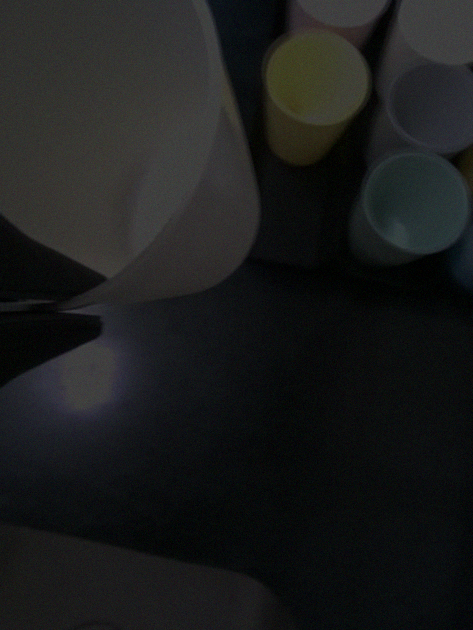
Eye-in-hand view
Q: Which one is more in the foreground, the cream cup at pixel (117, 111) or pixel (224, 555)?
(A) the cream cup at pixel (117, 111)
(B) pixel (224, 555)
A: (A) the cream cup at pixel (117, 111)
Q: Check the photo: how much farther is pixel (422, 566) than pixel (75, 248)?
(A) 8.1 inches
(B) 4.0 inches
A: (A) 8.1 inches
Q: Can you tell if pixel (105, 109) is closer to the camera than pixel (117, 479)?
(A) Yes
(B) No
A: (A) Yes
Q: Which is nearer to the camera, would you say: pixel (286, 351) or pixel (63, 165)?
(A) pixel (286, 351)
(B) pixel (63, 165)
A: (B) pixel (63, 165)
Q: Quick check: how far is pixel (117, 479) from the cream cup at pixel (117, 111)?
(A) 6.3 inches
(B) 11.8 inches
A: (B) 11.8 inches
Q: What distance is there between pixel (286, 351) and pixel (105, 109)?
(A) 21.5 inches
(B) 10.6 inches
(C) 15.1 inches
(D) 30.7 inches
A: (B) 10.6 inches
